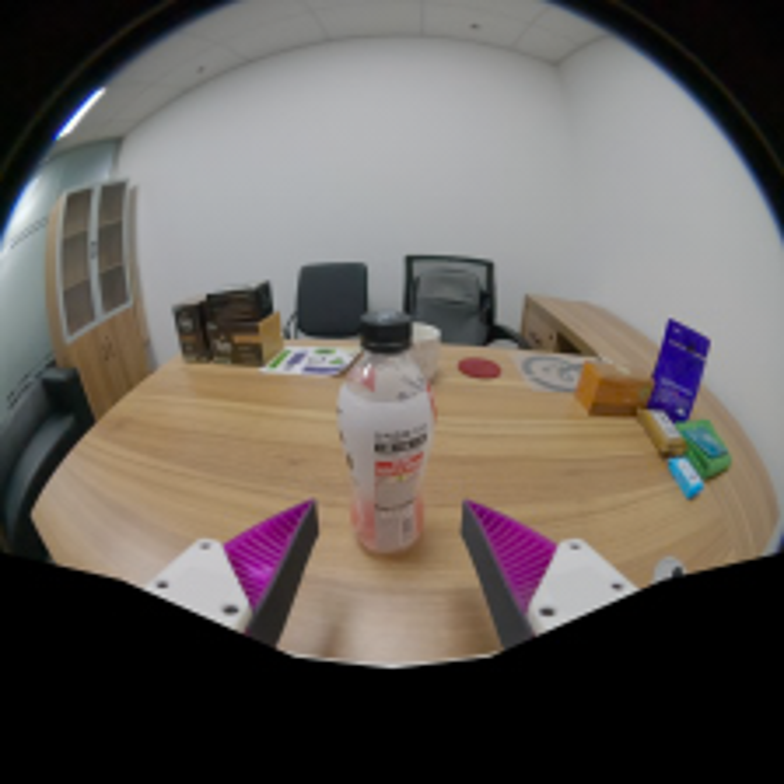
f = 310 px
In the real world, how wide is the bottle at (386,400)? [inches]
Around 2.2 in, I'd say.
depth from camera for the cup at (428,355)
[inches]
It's about 19.7 in away.
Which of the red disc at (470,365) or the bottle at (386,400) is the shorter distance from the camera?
The bottle, by the look of it.
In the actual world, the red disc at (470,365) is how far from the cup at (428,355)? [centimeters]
That's roughly 13.8 cm.
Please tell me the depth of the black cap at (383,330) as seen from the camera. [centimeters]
Estimated at 16.5 cm.
